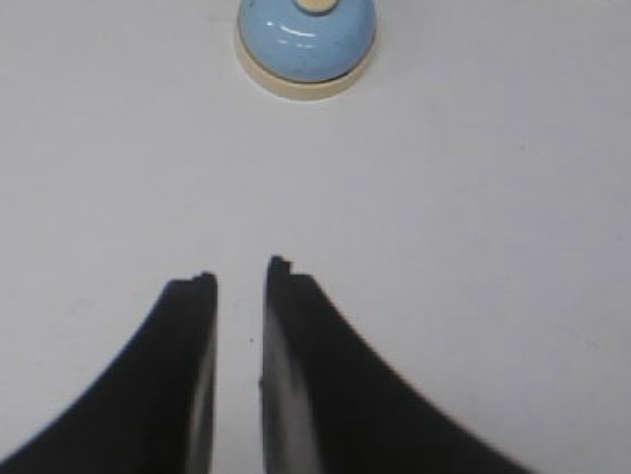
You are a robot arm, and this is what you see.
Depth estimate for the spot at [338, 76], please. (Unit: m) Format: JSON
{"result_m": 0.352}
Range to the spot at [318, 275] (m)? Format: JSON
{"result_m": 0.341}
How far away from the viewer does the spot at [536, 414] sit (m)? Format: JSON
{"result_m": 0.335}
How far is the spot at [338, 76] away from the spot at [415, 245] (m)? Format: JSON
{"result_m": 0.079}
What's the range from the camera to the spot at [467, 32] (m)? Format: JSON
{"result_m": 0.378}
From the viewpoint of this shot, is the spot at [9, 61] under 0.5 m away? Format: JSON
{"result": true}
